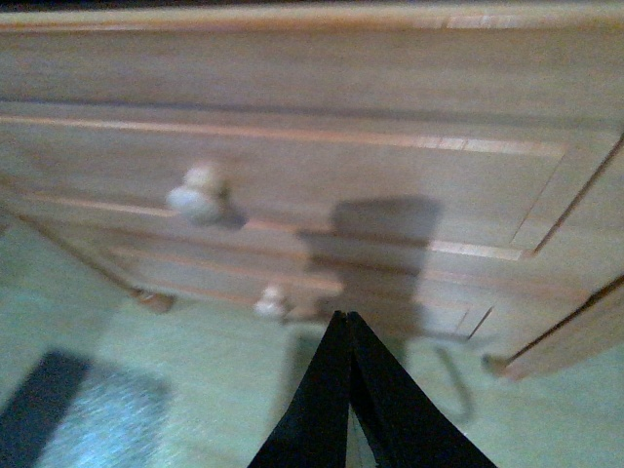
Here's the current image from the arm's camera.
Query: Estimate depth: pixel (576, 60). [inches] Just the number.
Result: 3.6
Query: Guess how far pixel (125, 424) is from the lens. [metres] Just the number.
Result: 0.451
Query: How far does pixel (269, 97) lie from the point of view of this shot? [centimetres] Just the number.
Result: 12.4
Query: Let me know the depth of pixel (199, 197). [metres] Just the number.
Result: 0.170
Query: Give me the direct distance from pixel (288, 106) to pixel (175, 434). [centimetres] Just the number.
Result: 43.6
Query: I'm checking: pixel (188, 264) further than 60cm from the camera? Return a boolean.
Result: False
